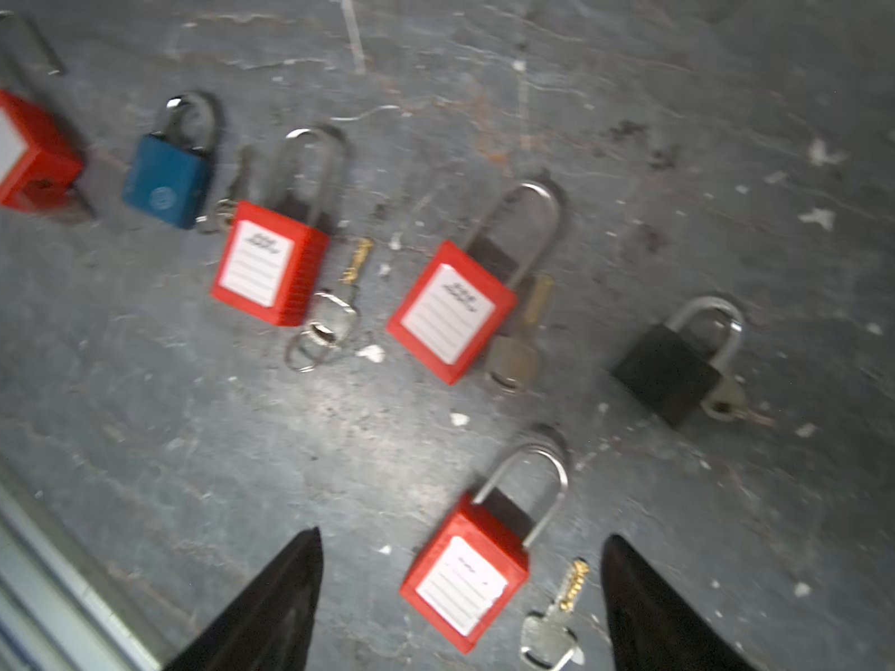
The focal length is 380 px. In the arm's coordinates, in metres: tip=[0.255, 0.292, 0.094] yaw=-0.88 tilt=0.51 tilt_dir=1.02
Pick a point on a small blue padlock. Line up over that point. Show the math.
Small blue padlock: pixel (165, 180)
Spot straight below the gripper: (488, 452)
Gap right in the image ≈ -0.159 m
Gap up in the image ≈ 0.123 m
Image right, in the arm's axes = (cos(yaw), sin(yaw)) = (cos(-0.88), sin(-0.88)) = (0.637, -0.771)
Image up, in the arm's axes = (-sin(yaw), cos(yaw)) = (0.771, 0.637)
Move = gap right × image right + gap up × image up = -0.159 × (0.637, -0.771) + 0.123 × (0.771, 0.637) = (-0.006, 0.201) m
New position = tip + move = (0.255, 0.292) + (-0.006, 0.201) = (0.249, 0.493) m
Distance to move = √((-0.006)² + 0.201²) = 0.201 m
Lined up to begin with (within 0.02 m)? 0.201 ≥ 0.02, so no
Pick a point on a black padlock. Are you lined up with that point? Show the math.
Black padlock: pixel (667, 381)
Spot straight below the gripper: (488, 452)
Gap right in the image ≈ 0.074 m
Gap up in the image ≈ 0.033 m
Image right, in the arm's axes = (cos(yaw), sin(yaw)) = (cos(-0.88), sin(-0.88)) = (0.637, -0.771)
Image up, in the arm's axes = (-sin(yaw), cos(yaw)) = (0.771, 0.637)
Move = gap right × image right + gap up × image up = 0.074 × (0.637, -0.771) + 0.033 × (0.771, 0.637) = (0.073, -0.036) m
New position = tip + move = (0.255, 0.292) + (0.073, -0.036) = (0.328, 0.256) m
Distance to move = √(0.073² + (-0.036)²) = 0.081 m
Lined up (within 0.02 m)? 0.081 ≥ 0.02, so no
